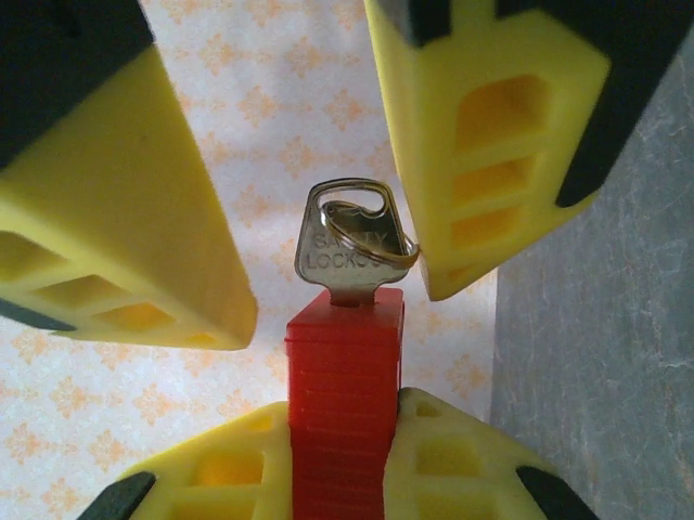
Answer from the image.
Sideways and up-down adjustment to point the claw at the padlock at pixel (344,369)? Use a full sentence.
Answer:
Lining the jaws up with the padlock at pixel (344,369) requires a translation of 0.1 cm to the left and 2.2 cm up.
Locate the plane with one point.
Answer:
I'd need a view that shows the plane, and this one doesn't.
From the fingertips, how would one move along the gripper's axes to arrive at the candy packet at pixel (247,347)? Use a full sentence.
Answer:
I can't tell, because I don't see any candy packet.
